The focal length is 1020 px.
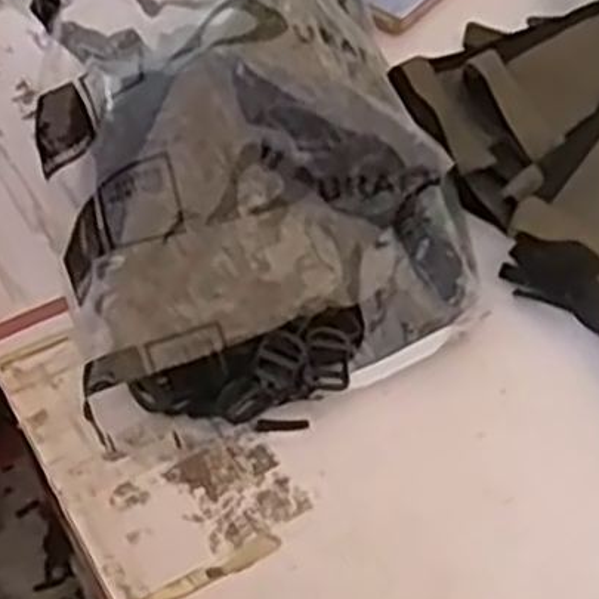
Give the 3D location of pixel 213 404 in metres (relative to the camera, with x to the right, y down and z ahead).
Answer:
(-0.046, 0.057, 0.545)

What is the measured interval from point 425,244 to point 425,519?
0.519ft

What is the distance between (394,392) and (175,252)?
0.145m

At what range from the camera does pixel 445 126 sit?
0.623 m

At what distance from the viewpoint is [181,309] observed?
1.714ft

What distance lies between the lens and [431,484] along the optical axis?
539mm

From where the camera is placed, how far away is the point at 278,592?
1.635 ft

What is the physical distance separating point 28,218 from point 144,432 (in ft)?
0.556

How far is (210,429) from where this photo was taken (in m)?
0.550

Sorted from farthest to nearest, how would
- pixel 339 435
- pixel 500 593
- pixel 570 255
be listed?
pixel 570 255 → pixel 339 435 → pixel 500 593

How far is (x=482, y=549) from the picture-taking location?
1.701 feet

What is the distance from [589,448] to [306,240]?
19.3cm

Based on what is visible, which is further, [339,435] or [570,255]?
[570,255]

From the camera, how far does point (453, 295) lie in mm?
582

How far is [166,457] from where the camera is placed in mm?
540

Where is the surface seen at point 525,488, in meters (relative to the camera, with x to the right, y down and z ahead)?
(0.121, 0.102, 0.540)

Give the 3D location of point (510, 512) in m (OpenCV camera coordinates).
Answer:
(0.112, 0.113, 0.532)

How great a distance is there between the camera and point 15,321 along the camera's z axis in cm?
58.8

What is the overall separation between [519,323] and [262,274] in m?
0.158

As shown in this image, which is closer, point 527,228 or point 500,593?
point 500,593

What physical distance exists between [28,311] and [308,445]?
182 millimetres

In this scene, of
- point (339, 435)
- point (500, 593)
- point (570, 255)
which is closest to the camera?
point (500, 593)
